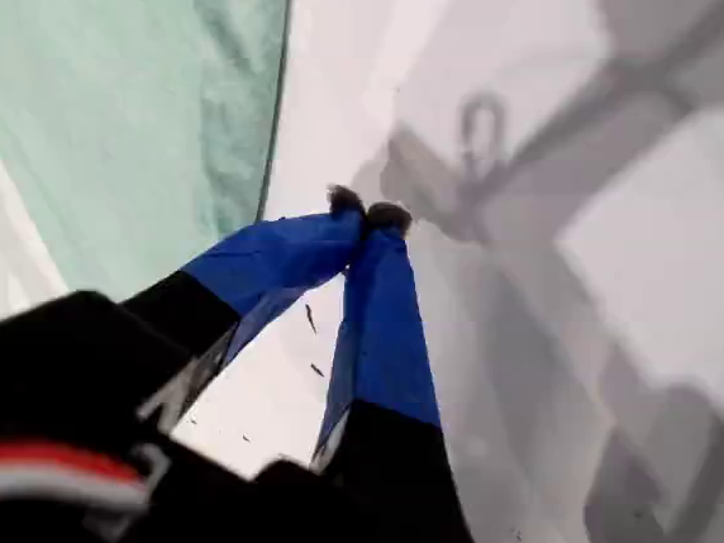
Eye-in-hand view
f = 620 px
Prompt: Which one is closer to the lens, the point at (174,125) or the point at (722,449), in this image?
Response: The point at (722,449).

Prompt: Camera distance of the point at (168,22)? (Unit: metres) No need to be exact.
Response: 0.23 meters.

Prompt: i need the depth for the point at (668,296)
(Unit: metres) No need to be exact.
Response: 0.18 meters.

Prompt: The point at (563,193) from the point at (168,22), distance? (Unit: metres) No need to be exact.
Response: 0.16 meters.

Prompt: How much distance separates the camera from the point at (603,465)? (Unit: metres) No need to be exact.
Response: 0.21 meters.

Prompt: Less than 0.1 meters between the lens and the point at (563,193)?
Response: No.

